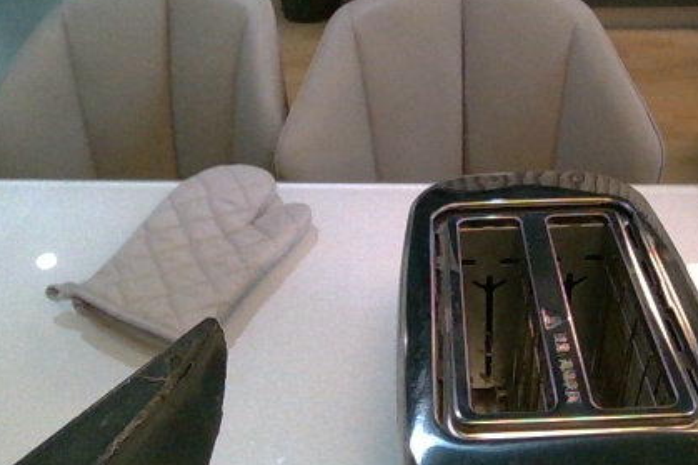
- gripper line-up move for the toaster at (570,405): 4.6 centimeters to the right / 15.0 centimeters down
- fingers to the toaster at (570,405) forward along the gripper's pointing direction: 12.6 centimeters
